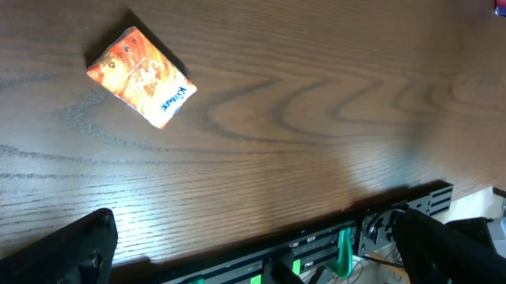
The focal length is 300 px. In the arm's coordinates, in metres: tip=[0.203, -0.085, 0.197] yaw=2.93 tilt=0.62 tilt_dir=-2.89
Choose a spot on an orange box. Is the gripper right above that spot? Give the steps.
Orange box: pixel (133, 70)
Where the gripper would land: (129, 119)
Error right in the image: about 0.001 m
Error up in the image: about 0.045 m
Image right, in the arm's axes = (cos(yaw), sin(yaw)) = (cos(2.93), sin(2.93)) = (-0.978, 0.210)
Image up, in the arm's axes = (-sin(yaw), cos(yaw)) = (-0.210, -0.978)
Move = error right * image right + error up * image up = 0.001 * (-0.978, 0.210) + 0.045 * (-0.210, -0.978) = (-0.010, -0.044) m
New position = tip + move = (0.203, -0.085) + (-0.010, -0.044) = (0.193, -0.129) m
Distance to move = sqrt((-0.010)^2 + (-0.044)^2) = 0.045 m
Lined up (within 0.02 m)? 0.045 >= 0.02, so no
